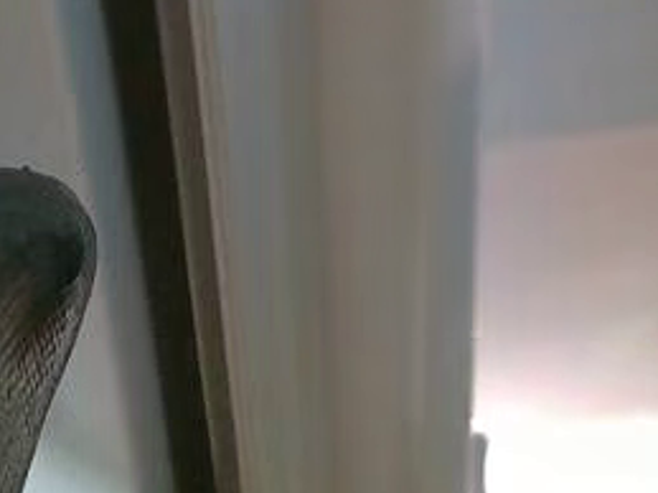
what's the real distance the spot at (34, 57) to the spot at (217, 222)
A rough figure will do. Use a full sentence.
Measured in 3D, the distance from the spot at (34, 57) to the spot at (217, 222) is 0.07m.
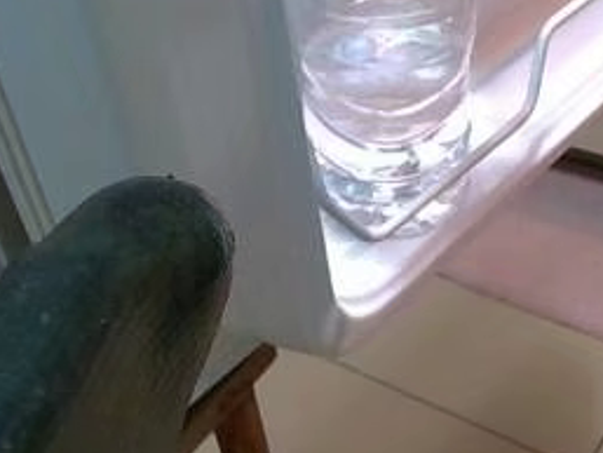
what's the real distance the spot at (578, 116) to the spot at (85, 397)
A rough figure will do. Use a full sentence.
Measured in 3D, the distance from the spot at (578, 116) to the spot at (85, 397) is 0.32m.
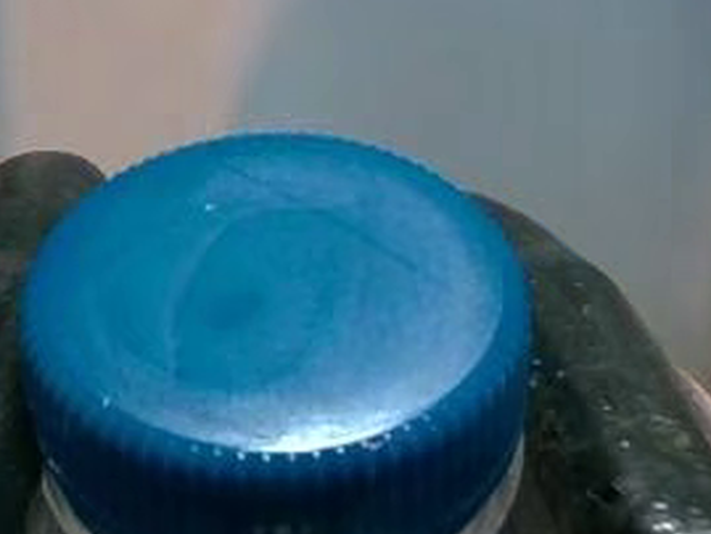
what's the real distance the spot at (199, 83) to the spot at (326, 321)
A rough figure will do. Use a full sentence.
Measured in 3D, the distance from the spot at (199, 83) to the spot at (326, 321) is 0.19m.
